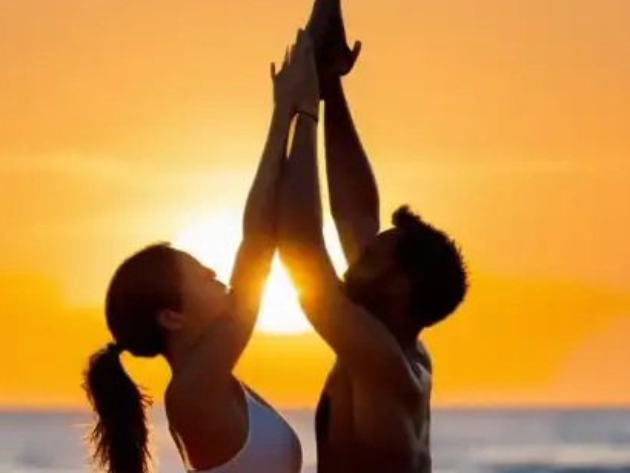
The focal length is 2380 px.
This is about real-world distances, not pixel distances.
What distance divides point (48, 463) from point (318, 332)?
28923 mm

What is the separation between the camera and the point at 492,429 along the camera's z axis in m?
44.5

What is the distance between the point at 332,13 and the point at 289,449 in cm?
145

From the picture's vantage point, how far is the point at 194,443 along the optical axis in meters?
7.02

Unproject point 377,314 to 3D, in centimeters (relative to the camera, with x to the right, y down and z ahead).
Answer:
(19, 23, 712)

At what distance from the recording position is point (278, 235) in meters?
7.15

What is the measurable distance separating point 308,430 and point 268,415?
3387cm

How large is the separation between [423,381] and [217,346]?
680 millimetres

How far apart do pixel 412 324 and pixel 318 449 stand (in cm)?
49

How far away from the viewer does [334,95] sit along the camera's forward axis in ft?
25.3

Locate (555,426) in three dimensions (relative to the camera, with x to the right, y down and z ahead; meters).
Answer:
(4.50, 3.55, 44.45)

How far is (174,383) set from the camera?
700cm

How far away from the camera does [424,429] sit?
7210 mm

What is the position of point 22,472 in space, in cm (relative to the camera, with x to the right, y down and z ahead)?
(-408, 328, 3312)

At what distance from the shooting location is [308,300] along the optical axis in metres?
6.99

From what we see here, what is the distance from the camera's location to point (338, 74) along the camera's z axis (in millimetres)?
7685

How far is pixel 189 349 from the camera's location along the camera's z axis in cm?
704

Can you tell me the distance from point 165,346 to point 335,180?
91 cm
